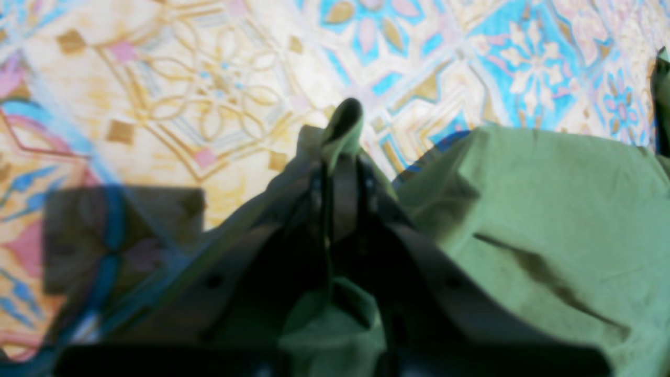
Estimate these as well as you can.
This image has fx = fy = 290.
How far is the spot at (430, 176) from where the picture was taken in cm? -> About 13.4 centimetres
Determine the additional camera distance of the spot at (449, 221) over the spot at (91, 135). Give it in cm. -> About 3.8 centimetres
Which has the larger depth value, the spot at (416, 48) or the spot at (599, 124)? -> The spot at (599, 124)
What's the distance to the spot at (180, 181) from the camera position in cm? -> About 10.0 centimetres
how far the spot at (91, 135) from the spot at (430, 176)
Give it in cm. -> About 13.1 centimetres
